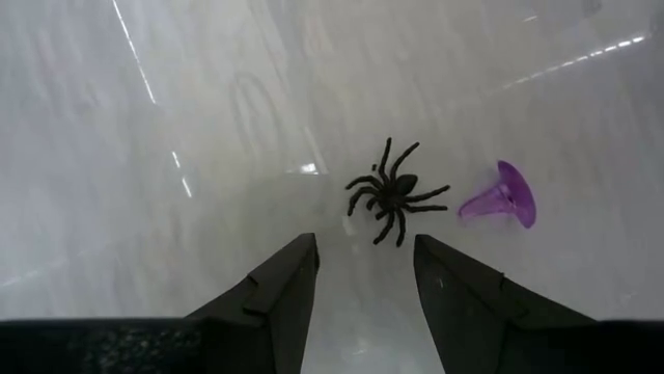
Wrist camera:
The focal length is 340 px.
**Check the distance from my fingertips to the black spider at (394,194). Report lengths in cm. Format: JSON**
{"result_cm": 2.0}

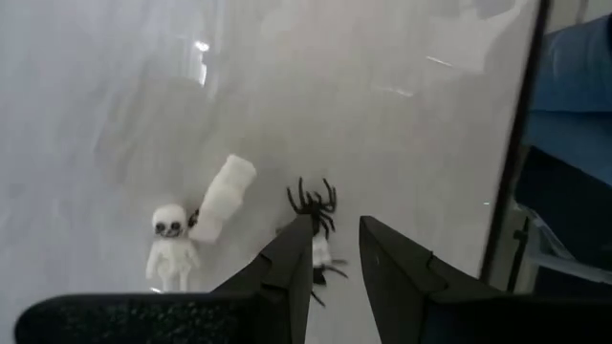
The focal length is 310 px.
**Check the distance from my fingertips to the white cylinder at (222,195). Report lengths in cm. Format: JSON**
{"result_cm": 4.4}

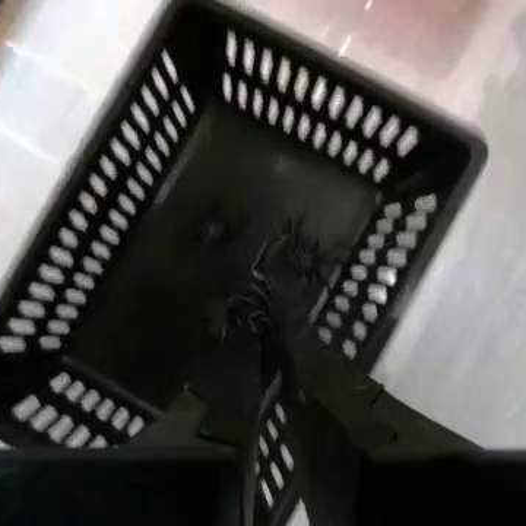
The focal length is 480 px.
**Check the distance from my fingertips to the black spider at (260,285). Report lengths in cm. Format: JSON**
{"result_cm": 8.6}

